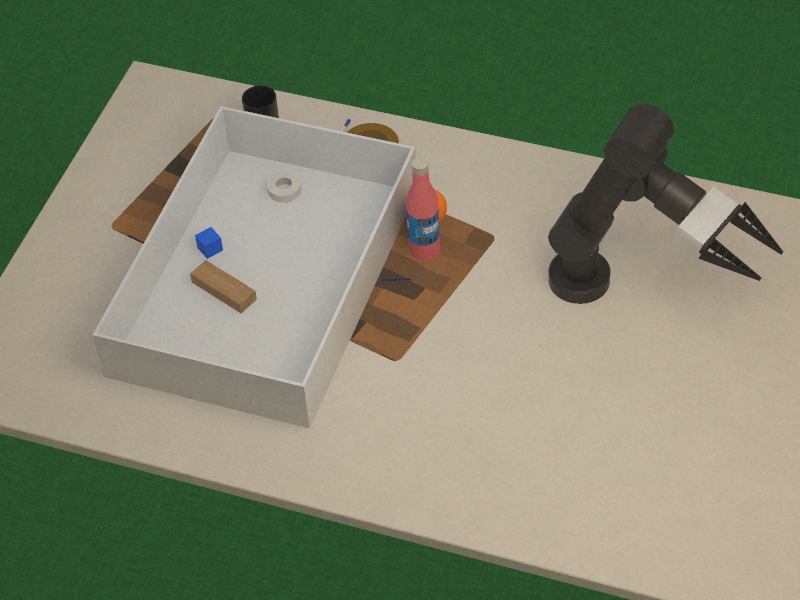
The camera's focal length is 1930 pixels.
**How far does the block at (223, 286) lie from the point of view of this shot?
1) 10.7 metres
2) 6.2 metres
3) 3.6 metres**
3

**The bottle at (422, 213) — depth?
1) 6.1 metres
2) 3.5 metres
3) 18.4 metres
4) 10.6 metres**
2

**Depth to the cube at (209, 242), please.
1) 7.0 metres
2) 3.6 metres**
2

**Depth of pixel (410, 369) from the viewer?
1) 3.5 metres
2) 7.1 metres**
1

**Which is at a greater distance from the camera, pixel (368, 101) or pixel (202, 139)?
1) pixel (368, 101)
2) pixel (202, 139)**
1

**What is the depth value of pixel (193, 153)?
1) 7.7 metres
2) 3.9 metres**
2

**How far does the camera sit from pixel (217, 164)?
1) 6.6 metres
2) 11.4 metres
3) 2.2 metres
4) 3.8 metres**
4

